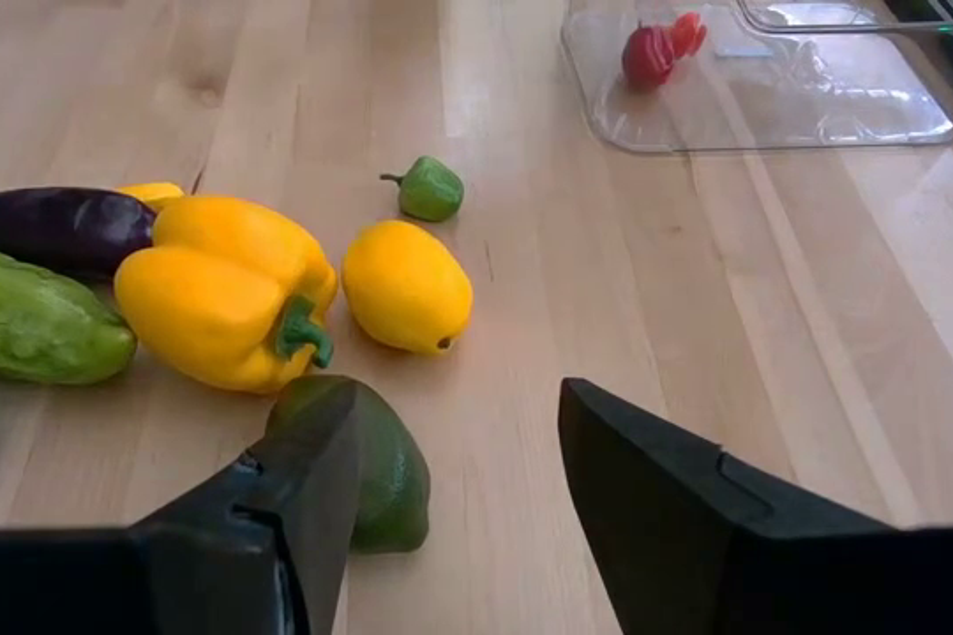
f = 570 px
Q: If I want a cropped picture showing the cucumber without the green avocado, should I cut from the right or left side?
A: right
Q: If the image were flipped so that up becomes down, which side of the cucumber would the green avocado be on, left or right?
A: right
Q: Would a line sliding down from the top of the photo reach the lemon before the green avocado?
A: yes
